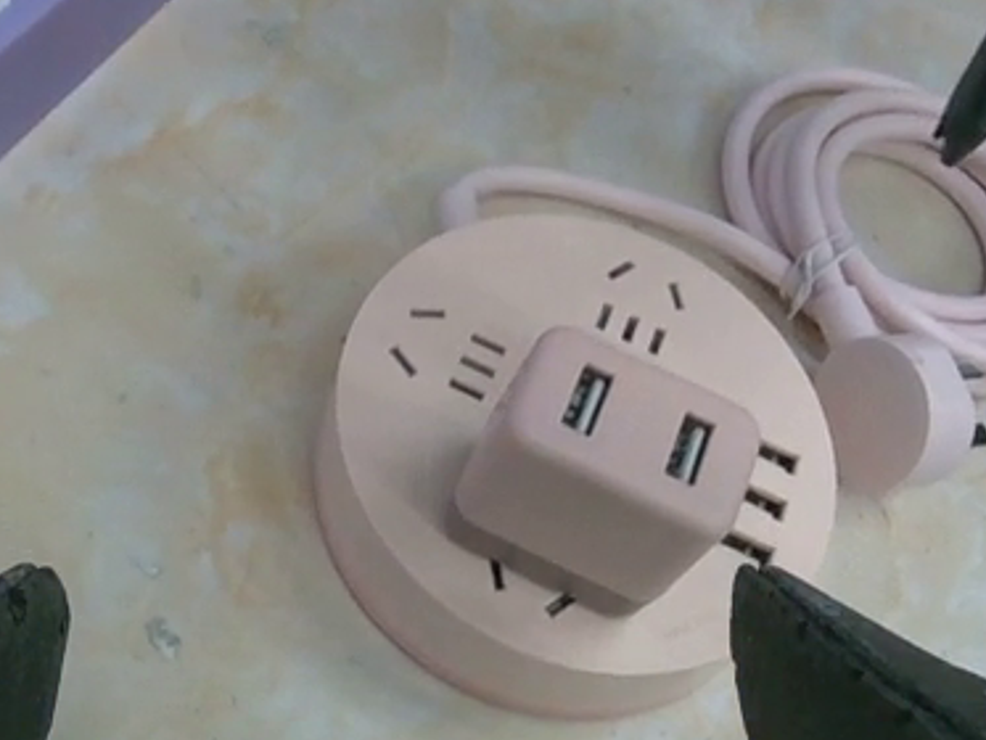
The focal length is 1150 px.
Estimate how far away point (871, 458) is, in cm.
26.3
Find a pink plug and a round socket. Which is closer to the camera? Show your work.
Pink plug: pixel (590, 466), depth ≈ 17.7 cm
Round socket: pixel (418, 447), depth ≈ 22.5 cm
Compare the depths: 17.7 < 22.5
Closer: pink plug
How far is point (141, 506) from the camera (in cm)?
23.9
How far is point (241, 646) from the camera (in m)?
0.230
